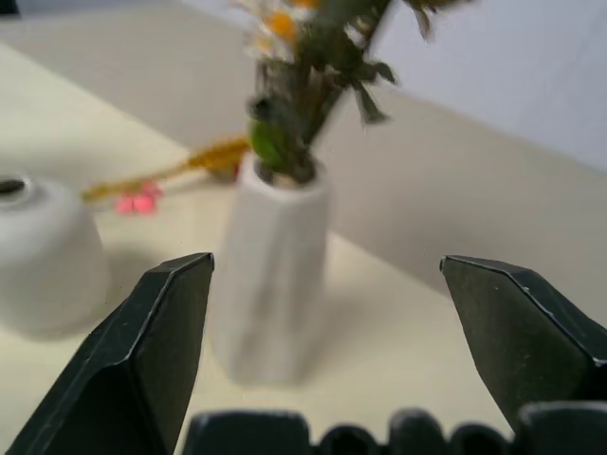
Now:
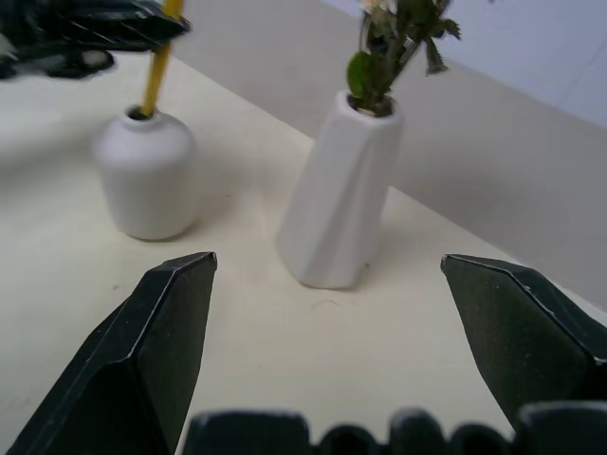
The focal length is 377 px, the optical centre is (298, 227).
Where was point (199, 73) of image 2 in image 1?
[138, 120]
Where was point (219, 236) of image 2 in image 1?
hidden
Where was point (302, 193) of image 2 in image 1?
[221, 275]
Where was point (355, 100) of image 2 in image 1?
[270, 168]
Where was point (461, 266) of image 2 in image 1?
on the gripper
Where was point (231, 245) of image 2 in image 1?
hidden
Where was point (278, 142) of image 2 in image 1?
[221, 195]
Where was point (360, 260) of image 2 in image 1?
[302, 349]
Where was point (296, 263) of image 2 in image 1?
[224, 355]
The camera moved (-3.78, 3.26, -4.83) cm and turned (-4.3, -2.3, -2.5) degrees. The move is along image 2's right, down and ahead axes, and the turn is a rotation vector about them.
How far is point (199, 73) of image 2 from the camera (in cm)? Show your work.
Same point in image 1: (138, 120)
Lens distortion: small
Without the rotation = (138, 120) rotated by (4.3, 2.3, 2.5) degrees = (157, 84)
Parallax in x = 157 - 199 = -42 px
Pixels from centre = 157 - 298 = -141 px
Depth = (focal length * move right - pixels from centre * move ahead) / parallax = (377 * (-3.78) - (-141) * (-4.83)) / (-42) = (-1425.06 - 681.03) / (-42) = -2106.09 / (-42) = 50.1 cm
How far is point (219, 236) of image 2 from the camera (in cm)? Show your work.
Same point in image 1: hidden, so can't triangulate
Depth ~ 31.8 cm
